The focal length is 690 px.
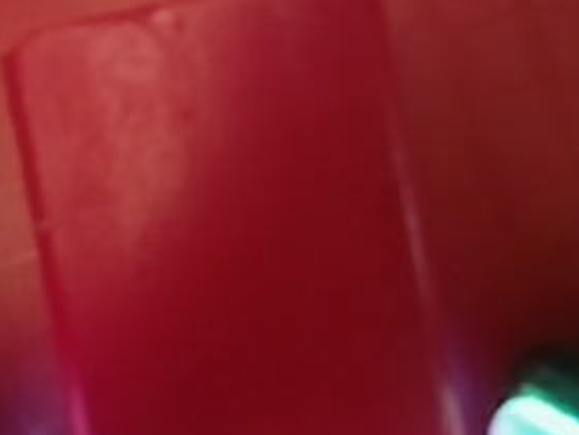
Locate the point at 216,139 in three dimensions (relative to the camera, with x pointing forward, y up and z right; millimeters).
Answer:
(63, 7, -7)

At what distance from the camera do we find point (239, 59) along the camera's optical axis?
6.3 centimetres

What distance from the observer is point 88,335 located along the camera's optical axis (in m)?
0.06

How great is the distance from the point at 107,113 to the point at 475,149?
0.124 ft

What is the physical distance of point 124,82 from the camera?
0.06m

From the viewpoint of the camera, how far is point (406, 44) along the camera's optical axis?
7.2cm

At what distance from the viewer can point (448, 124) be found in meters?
0.07

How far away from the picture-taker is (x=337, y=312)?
64mm

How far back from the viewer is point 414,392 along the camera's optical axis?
6.5cm

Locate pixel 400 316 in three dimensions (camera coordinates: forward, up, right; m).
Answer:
(0.065, -0.009, 0.010)

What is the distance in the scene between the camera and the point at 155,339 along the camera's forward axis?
6.3cm

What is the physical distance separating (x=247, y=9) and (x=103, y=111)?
16 millimetres

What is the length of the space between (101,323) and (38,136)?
0.02m

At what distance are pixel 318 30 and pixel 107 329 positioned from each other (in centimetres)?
3.4

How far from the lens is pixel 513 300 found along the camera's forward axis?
2.92 inches

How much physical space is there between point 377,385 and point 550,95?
0.04m

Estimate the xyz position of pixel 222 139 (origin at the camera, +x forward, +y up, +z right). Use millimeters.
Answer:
(63, 7, -6)
